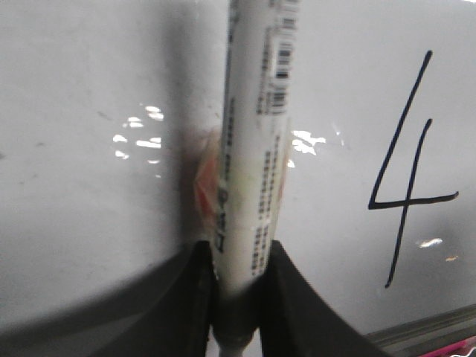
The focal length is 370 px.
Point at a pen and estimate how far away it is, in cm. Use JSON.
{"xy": [262, 26], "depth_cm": 6.7}
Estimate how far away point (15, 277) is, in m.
0.101
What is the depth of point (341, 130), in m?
0.139
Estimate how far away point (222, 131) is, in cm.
7.9
